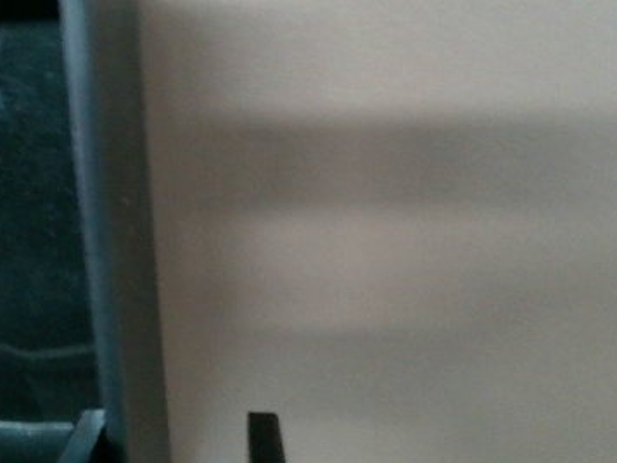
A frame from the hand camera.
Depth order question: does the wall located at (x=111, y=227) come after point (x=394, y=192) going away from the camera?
no

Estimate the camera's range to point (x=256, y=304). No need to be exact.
about 23 centimetres

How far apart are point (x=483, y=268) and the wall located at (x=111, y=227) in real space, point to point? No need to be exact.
about 14 centimetres

